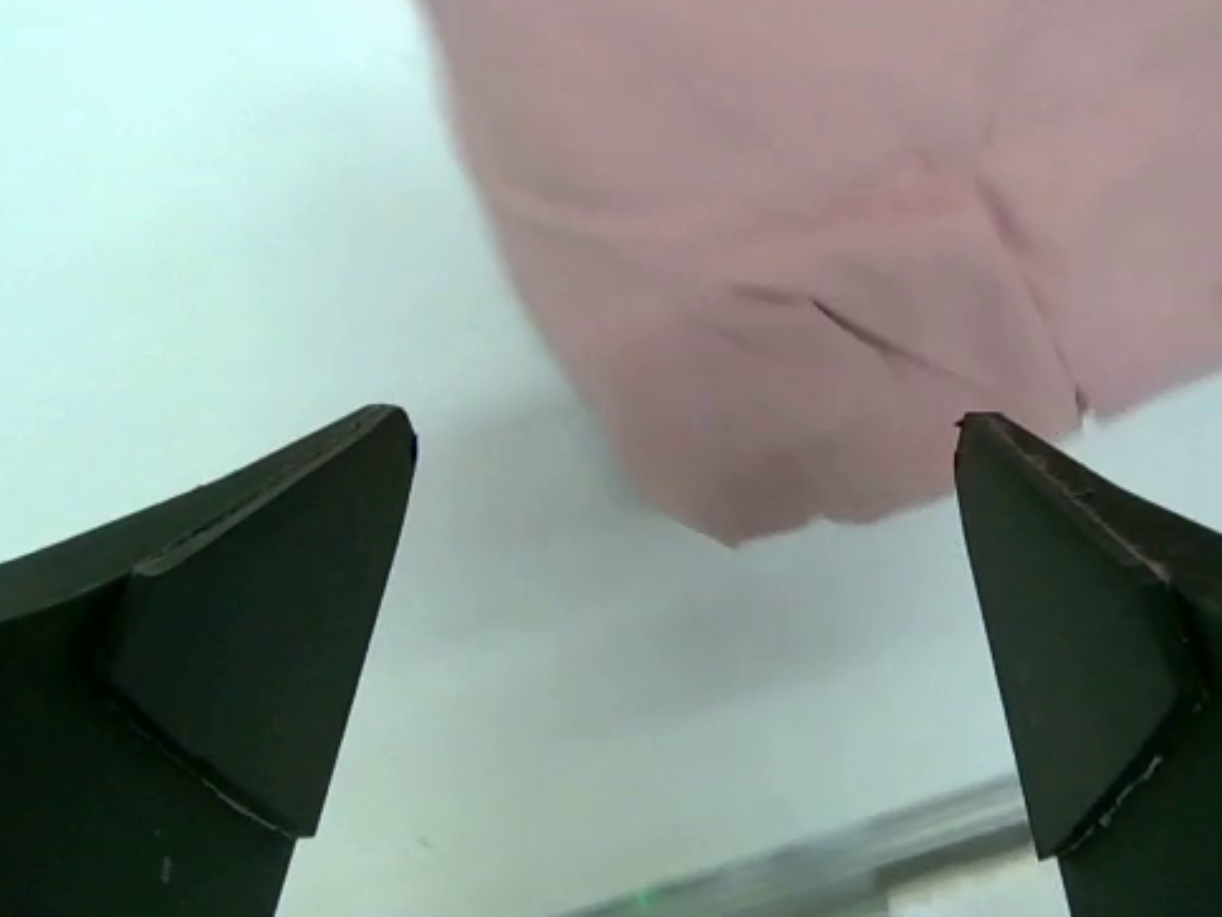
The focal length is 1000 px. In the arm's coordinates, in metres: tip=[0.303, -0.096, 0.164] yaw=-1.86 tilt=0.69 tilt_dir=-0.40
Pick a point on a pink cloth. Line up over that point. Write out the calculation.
Pink cloth: at (1112, 69)
Where the gripper would land: (656, 276)
Offset right in the image: about 0.119 m
Offset up in the image: about 0.059 m
Image right, in the arm's axes = (cos(yaw), sin(yaw)) = (cos(-1.86), sin(-1.86)) = (-0.285, -0.958)
Image up, in the arm's axes = (-sin(yaw), cos(yaw)) = (0.958, -0.285)
Move = offset right * image right + offset up * image up = 0.119 * (-0.285, -0.958) + 0.059 * (0.958, -0.285) = (0.023, -0.131) m
Goal = tip + move = (0.303, -0.096) + (0.023, -0.131) = (0.326, -0.227) m
Length of the move = sqrt(0.023^2 + (-0.131)^2) = 0.133 m
Lined up before moving (within 0.02 m)? 0.133 >= 0.02, so no
